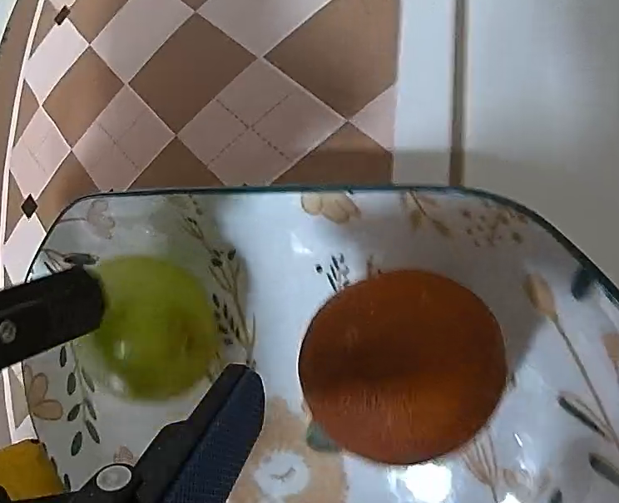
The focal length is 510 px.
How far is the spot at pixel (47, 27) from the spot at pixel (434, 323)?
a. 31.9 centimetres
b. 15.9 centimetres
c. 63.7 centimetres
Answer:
a.
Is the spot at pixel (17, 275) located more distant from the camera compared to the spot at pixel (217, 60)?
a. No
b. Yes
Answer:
b.
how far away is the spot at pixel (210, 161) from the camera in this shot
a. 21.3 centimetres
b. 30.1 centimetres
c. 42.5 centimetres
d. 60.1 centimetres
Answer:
a.
